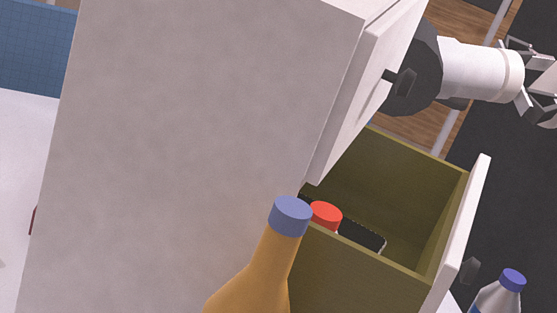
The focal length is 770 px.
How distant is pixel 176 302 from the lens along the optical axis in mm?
693

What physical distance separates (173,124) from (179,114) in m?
0.01

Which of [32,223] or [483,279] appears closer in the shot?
[32,223]

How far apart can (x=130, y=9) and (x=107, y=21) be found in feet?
0.08

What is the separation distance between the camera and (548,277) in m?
1.15

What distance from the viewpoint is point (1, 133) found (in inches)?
42.99

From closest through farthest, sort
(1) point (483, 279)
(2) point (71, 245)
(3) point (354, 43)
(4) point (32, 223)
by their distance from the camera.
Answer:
(3) point (354, 43) < (2) point (71, 245) < (4) point (32, 223) < (1) point (483, 279)

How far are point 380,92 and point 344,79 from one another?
186 mm

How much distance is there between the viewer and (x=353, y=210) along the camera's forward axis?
2.919 ft

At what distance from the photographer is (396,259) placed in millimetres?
839

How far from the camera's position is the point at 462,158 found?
55.86 inches

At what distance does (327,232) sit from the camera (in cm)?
63.4

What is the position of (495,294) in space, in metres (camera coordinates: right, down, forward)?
(0.264, 0.168, 0.937)

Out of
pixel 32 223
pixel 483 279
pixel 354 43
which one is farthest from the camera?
pixel 483 279

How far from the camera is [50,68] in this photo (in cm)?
128.8

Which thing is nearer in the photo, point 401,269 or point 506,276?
point 401,269

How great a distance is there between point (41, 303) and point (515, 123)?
0.85 meters

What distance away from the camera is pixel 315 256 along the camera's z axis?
64.2cm

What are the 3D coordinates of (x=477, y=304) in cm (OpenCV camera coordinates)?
(24.6, 18.3, 95.2)

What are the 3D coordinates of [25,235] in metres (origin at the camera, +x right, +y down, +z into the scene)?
(-0.302, 0.095, 0.919)

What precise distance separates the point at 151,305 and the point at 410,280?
0.791 ft

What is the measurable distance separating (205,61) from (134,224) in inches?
6.72
